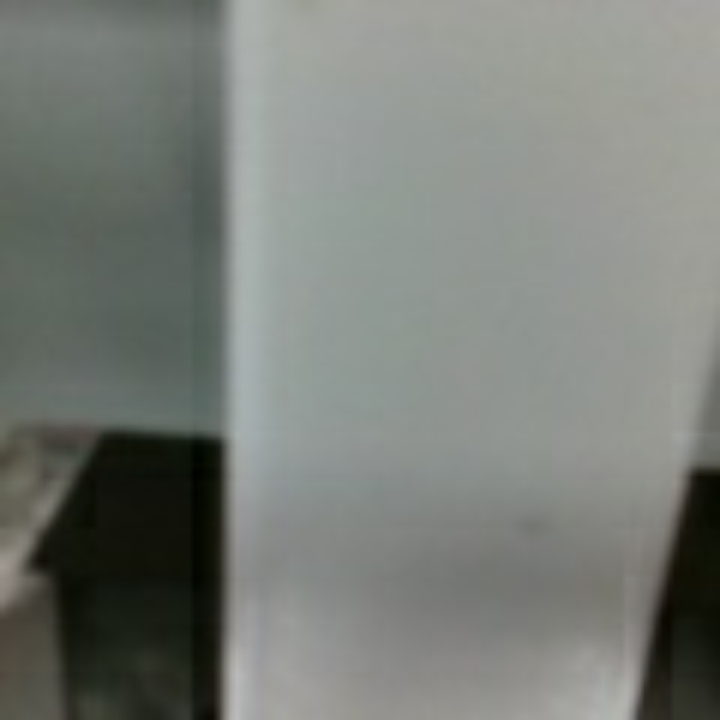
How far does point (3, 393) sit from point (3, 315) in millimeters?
11 millimetres.
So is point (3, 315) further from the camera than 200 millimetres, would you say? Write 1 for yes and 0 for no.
0
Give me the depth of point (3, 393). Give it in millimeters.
121 millimetres.
